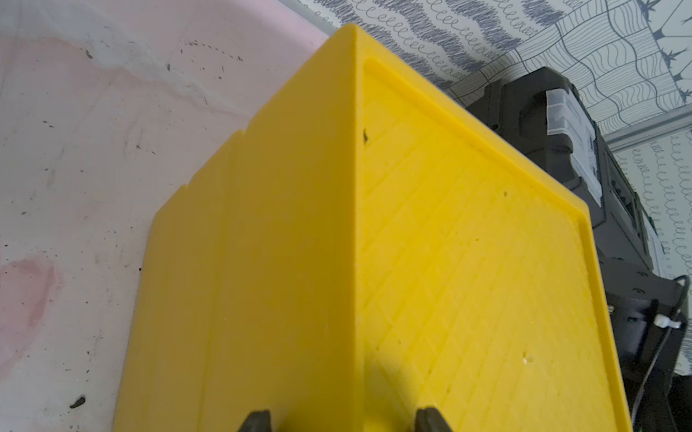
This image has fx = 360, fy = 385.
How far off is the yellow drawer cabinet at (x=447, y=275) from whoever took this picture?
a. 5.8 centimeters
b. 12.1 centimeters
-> b
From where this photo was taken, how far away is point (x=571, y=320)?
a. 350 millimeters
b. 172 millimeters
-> b
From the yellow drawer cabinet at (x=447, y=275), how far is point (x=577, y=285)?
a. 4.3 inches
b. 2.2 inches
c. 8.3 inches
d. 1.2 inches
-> a
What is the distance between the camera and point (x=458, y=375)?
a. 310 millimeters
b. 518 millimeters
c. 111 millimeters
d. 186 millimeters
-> c
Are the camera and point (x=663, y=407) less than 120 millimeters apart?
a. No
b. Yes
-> a
